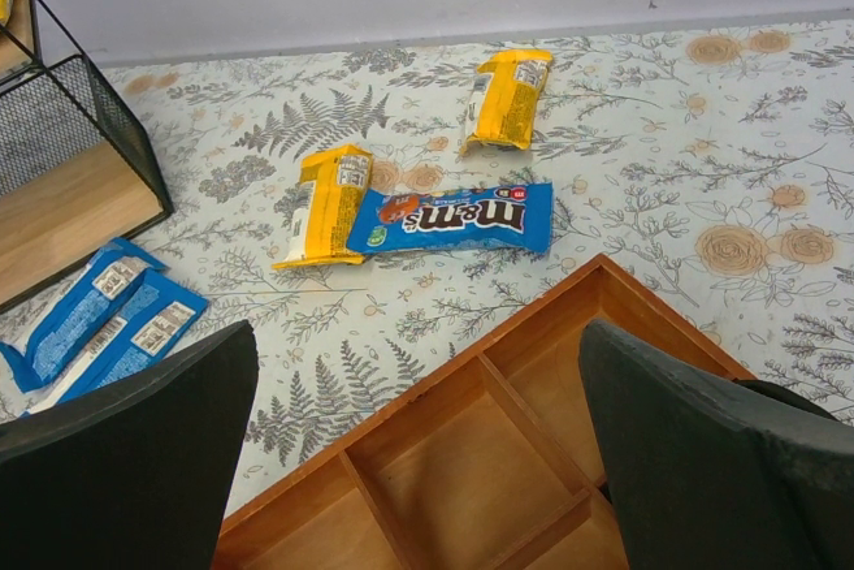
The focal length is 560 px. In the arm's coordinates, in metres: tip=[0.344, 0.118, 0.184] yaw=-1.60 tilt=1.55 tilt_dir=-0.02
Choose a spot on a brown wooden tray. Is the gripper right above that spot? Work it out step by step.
Brown wooden tray: pixel (489, 467)
Spot straight below the gripper: (509, 510)
Gap right in the picture ≈ -0.009 m
Gap up in the picture ≈ 0.023 m
Picture right, in the arm's axes = (cos(yaw), sin(yaw)) = (cos(-1.60), sin(-1.60)) = (-0.029, -1.000)
Picture up, in the arm's axes = (-sin(yaw), cos(yaw)) = (1.000, -0.029)
Move = gap right × picture right + gap up × picture up = -0.009 × (-0.029, -1.000) + 0.023 × (1.000, -0.029) = (0.023, 0.008) m
Goal = tip + move = (0.344, 0.118) + (0.023, 0.008) = (0.367, 0.126) m
Length of the move = √(0.023² + 0.008²) = 0.024 m
Lined up (within 0.02 m)? 0.024 ≥ 0.02, so no
